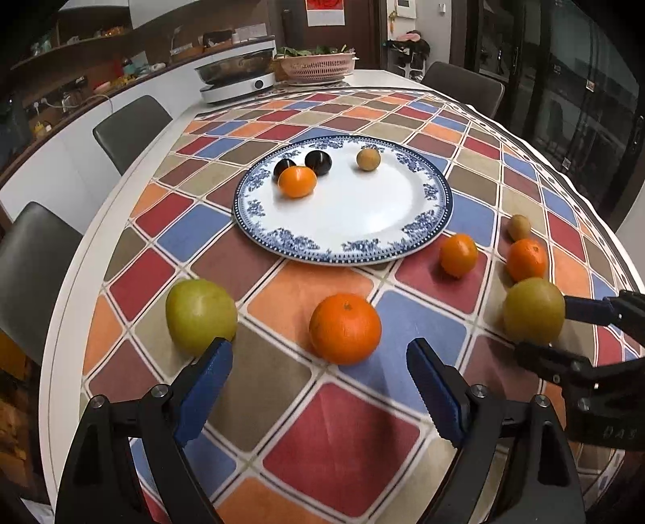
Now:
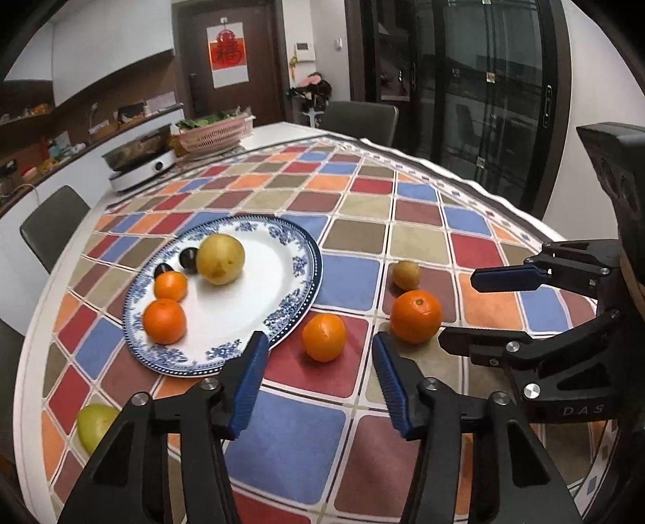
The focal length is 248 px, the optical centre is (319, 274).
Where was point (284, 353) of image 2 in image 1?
[418, 262]
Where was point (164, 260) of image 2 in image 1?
[286, 158]
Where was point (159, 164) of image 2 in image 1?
[259, 83]
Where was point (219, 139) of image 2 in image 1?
[325, 70]
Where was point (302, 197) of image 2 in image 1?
[420, 138]
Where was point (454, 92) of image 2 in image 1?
[551, 87]
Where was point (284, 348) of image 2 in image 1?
[418, 257]
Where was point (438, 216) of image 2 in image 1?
[538, 193]
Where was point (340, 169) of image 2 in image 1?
[452, 125]
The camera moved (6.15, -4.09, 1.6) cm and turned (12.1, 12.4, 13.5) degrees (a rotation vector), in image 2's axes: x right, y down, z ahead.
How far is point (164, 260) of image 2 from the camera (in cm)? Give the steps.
In image 1: (286, 158)
Lens distortion: too large to triangulate
Depth by eye ≈ 25.7 cm
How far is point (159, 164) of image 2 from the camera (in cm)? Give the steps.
In image 1: (259, 83)
Lens distortion: too large to triangulate
Depth by eye ≈ 55.8 cm
